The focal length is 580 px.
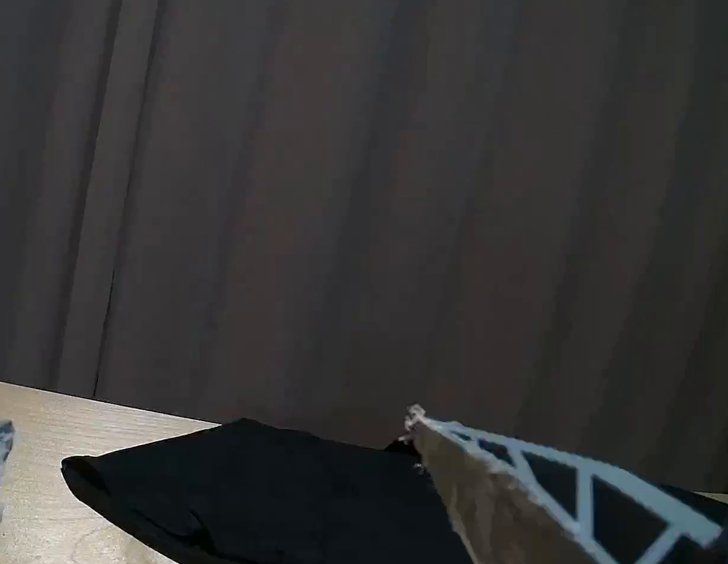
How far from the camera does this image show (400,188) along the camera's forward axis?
44.75 inches

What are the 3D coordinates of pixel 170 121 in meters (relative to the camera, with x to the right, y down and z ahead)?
(-0.328, -0.283, 0.965)

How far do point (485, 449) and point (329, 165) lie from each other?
1.017 metres

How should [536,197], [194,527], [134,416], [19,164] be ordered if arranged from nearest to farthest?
[194,527] → [134,416] → [19,164] → [536,197]

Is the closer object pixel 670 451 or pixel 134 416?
pixel 134 416

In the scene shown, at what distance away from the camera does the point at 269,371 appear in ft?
3.735

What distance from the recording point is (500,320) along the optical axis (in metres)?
1.243

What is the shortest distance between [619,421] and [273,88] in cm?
101.1

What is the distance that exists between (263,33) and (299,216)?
13.25 inches

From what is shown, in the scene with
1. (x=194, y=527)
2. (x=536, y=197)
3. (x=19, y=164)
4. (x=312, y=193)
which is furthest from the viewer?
(x=536, y=197)

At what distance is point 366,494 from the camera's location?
454 millimetres

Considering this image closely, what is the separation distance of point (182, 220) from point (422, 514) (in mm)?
726

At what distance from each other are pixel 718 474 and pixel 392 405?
2.737 ft

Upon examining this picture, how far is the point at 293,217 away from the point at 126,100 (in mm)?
369

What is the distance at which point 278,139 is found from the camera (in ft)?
3.428

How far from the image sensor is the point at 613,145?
120.8cm

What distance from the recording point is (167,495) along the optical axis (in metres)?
0.363

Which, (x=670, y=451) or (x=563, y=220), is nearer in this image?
(x=563, y=220)

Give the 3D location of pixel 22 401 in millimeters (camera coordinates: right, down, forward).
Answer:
(-275, 102, 429)

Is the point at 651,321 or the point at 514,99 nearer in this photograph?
the point at 514,99

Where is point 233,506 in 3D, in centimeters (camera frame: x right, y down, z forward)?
(-8.1, 14.9, 37.0)

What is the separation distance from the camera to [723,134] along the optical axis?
4.063 ft

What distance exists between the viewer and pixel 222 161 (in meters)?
1.012
